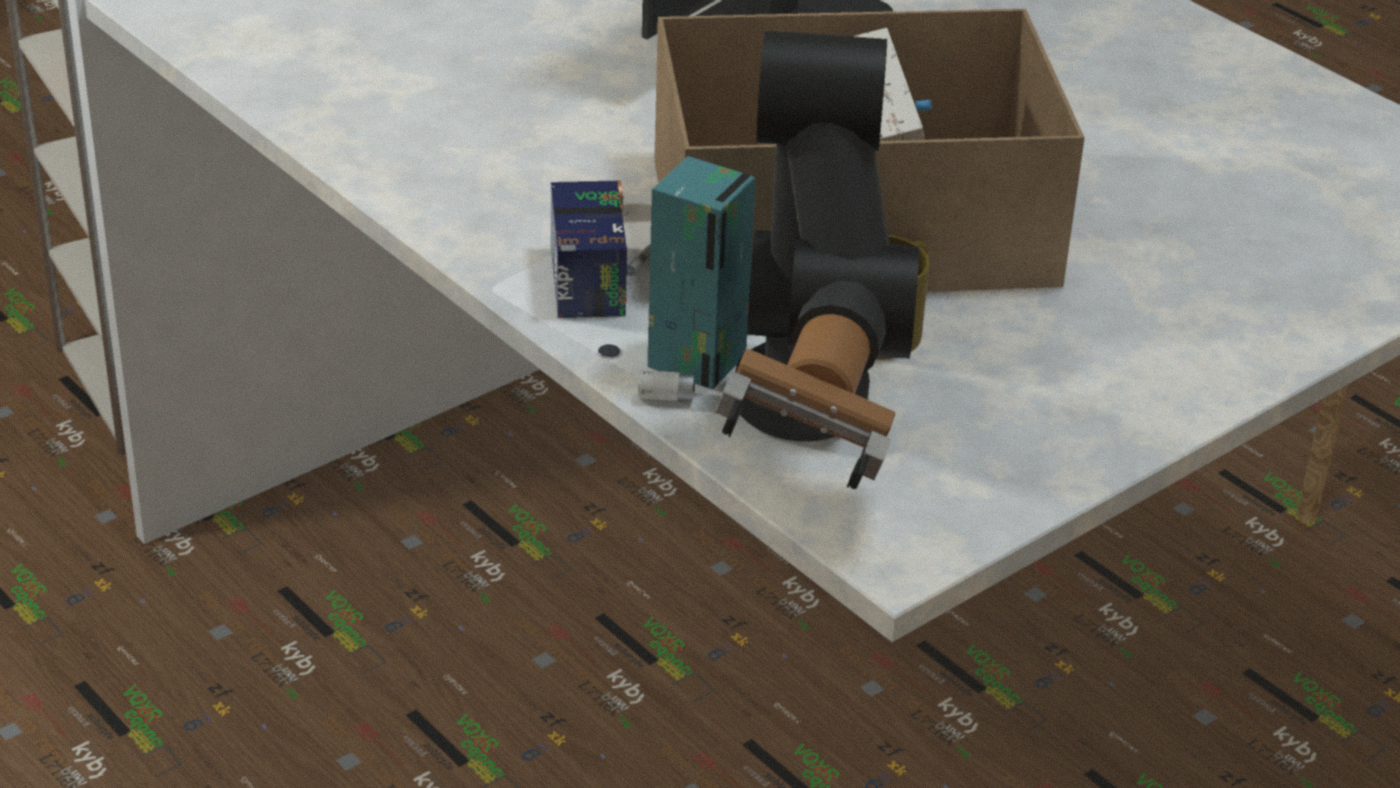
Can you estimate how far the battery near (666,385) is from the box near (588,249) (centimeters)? Around 17 cm.
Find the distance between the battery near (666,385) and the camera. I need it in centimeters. The battery near (666,385) sits about 229 cm away.
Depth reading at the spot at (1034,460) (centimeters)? Somewhere near 225 cm.
